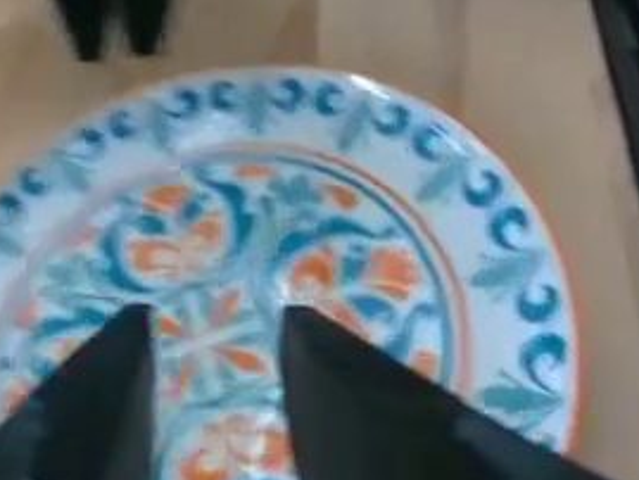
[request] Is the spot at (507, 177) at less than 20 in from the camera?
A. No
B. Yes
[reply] B.
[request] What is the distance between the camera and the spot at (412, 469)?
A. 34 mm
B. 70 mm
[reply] B.
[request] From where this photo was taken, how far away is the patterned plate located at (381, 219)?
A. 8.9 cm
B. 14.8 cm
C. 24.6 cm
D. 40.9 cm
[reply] C.
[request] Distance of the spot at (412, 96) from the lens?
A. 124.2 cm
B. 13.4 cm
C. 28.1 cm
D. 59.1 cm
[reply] C.
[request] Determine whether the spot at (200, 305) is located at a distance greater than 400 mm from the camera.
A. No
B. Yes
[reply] A.
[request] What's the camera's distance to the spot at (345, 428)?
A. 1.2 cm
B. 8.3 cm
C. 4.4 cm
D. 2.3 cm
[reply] B.
